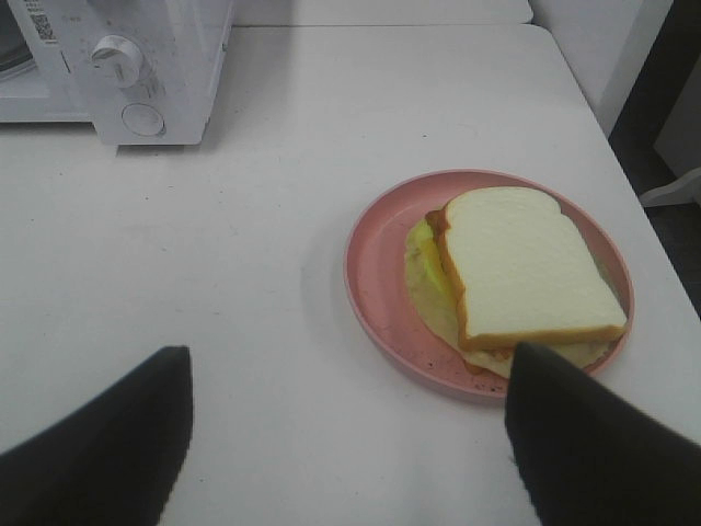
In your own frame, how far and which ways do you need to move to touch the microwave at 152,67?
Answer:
left 154 mm, up 45 mm, forward 375 mm
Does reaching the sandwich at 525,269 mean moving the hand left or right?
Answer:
right
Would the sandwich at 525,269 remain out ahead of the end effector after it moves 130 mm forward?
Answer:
yes
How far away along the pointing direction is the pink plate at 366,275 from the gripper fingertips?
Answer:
289 mm
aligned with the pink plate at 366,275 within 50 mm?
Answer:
no
